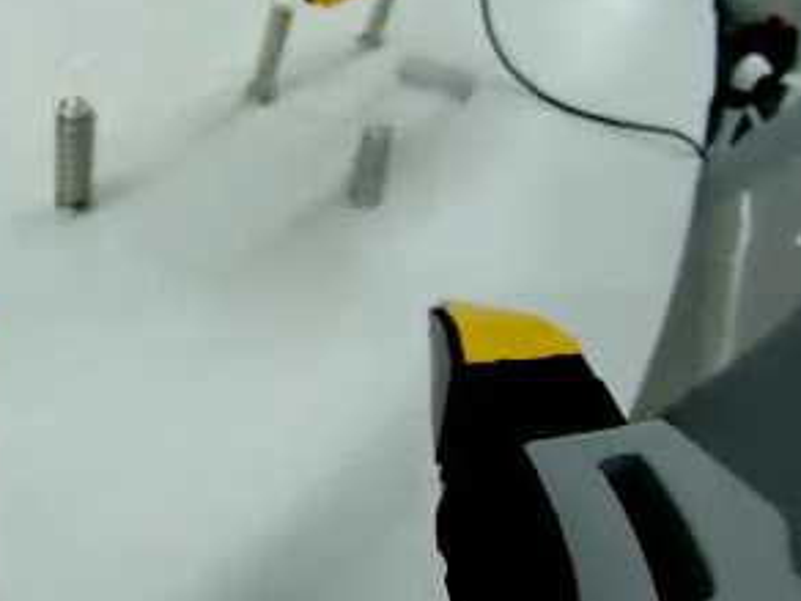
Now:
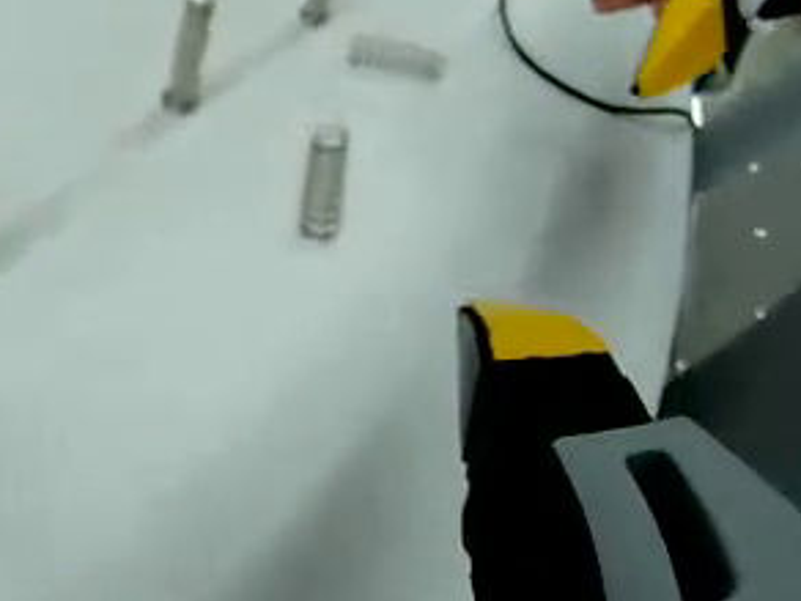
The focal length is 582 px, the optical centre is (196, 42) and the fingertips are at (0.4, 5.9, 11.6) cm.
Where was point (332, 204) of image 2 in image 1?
[377, 193]
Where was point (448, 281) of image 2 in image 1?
[463, 276]
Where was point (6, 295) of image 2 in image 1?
[102, 238]
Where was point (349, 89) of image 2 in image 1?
[397, 99]
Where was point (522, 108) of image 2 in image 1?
[539, 127]
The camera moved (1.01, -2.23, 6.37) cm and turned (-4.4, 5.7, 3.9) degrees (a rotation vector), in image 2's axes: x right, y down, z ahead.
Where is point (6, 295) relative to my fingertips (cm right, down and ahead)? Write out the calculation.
Match in image 1: (102, 238)
Lens distortion: too large to triangulate
Depth by eye ≈ 17.5 cm
Right of the camera ≈ -6.4 cm
Down from the camera ≈ 8.5 cm
From the fingertips = (right, down, depth) - fingertips = (-6.4, 8.5, 17.5) - (0.4, 5.9, 11.6) = (-6.8, 2.6, 5.9) cm
Would closing now pinch that exact spot? no
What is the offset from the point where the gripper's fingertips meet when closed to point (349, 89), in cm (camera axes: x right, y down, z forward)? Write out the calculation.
Match in image 1: (397, 99)
Lens distortion: small
With the camera's turn undone = (397, 99) rotated by (4.4, -5.7, -3.9) degrees = (335, 42)
Disparity in y = 42 - 89 = -47 px
Pixels from centre = 42 - 42 = 0 px
Depth = (focal length * move down - pixels from centre * move ahead) / disparity = (582 * (-2.23) - 0 * 6.37) / (-47) = (-1297.86 - 0) / (-47) = -1297.86 / (-47) = 27.6 cm
Right of the camera ≈ 7.5 cm
Down from the camera ≈ 2.3 cm
From the fingertips = (right, down, depth) - fingertips = (7.5, 2.3, 27.6) - (0.4, 5.9, 11.6) = (7.1, -3.6, 16.0) cm
Would closing now pinch that exact spot? no
